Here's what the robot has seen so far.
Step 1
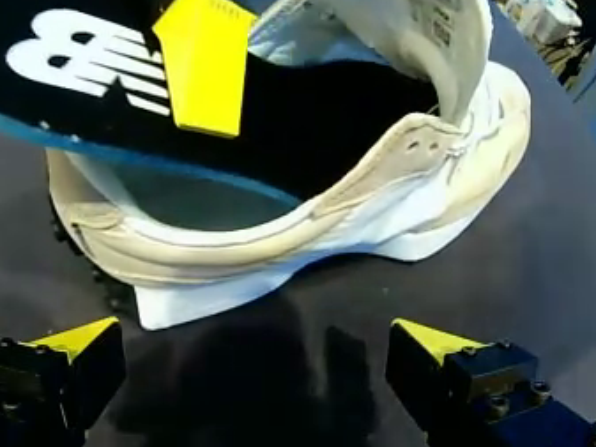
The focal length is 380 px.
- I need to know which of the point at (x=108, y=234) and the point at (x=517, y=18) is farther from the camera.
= point at (x=517, y=18)
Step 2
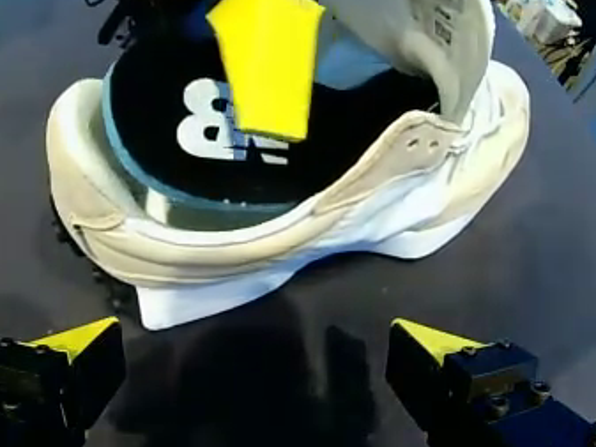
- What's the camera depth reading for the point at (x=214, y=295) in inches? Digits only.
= 6.9
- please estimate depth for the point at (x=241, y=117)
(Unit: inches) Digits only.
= 3.4
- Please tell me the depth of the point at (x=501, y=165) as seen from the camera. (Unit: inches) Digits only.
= 7.3
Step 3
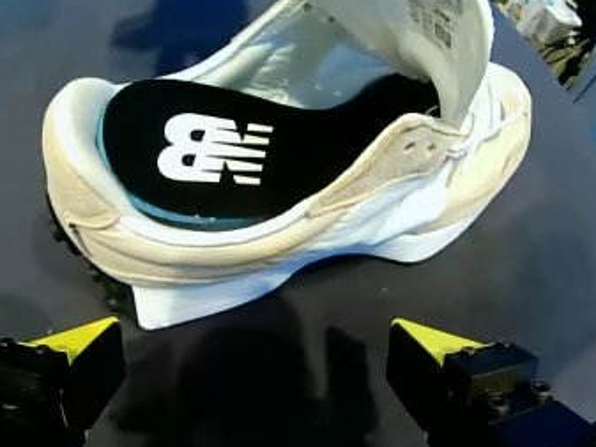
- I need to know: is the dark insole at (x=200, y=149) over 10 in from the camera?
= No
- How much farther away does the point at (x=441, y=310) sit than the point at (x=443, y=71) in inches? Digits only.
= 3.8
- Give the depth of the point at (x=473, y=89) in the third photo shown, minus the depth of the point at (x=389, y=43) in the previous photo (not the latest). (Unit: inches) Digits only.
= -1.4
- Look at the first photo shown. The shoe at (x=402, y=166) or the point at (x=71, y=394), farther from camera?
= shoe at (x=402, y=166)
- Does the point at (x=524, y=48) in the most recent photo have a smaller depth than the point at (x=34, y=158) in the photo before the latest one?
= No
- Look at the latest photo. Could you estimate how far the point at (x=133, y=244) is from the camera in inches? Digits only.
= 4.3
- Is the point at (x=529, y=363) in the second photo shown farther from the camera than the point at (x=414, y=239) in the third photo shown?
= No
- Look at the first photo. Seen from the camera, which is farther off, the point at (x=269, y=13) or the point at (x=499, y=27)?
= point at (x=499, y=27)
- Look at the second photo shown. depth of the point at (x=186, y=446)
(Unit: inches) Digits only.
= 6.3
